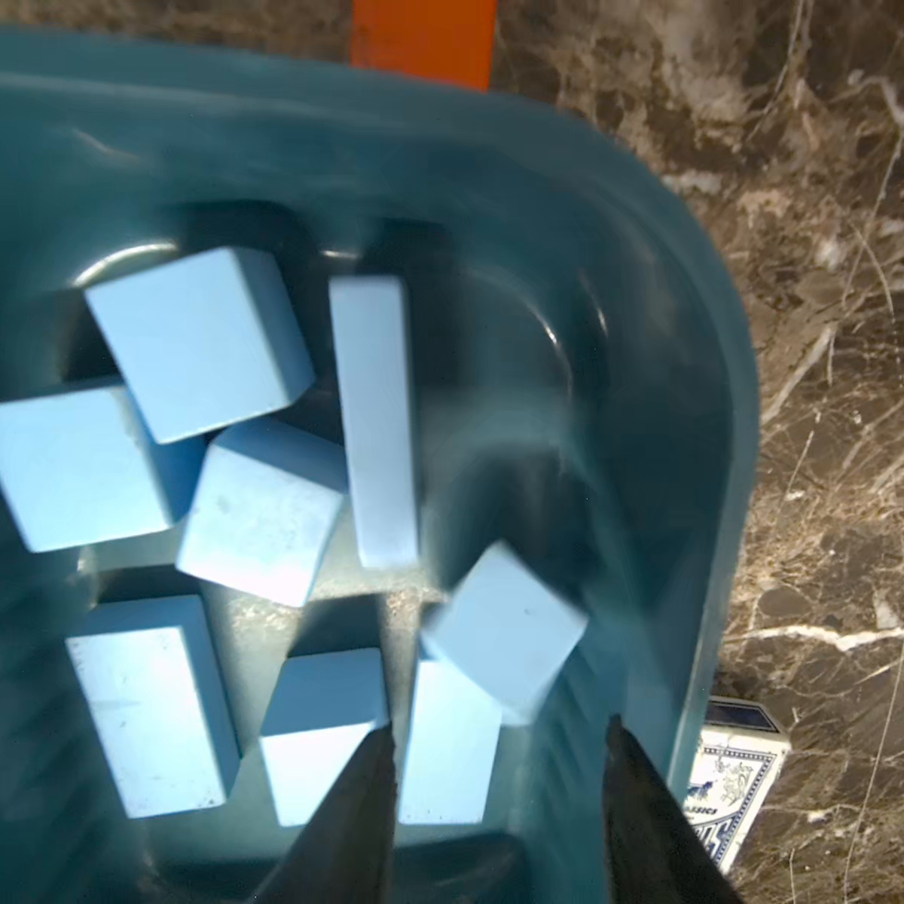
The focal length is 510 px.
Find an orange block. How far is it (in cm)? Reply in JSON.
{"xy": [432, 39], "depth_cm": 10.6}
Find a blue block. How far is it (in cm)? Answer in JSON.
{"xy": [196, 322], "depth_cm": 10.0}
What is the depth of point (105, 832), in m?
0.156
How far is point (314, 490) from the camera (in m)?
0.113
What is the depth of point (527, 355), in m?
0.139
